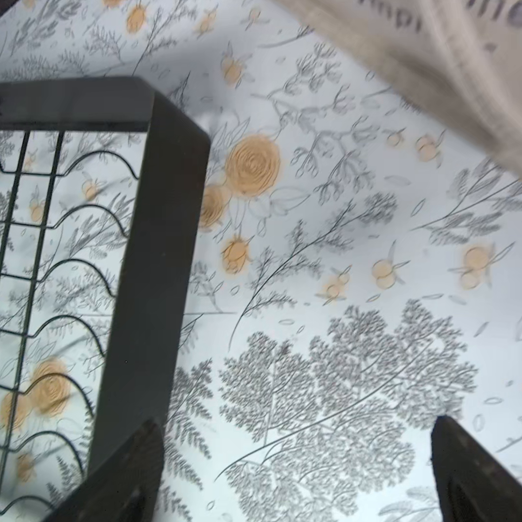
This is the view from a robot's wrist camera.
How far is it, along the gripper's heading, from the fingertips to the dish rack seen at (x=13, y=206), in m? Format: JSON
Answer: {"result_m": 0.195}
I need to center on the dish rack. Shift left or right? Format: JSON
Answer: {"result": "left"}
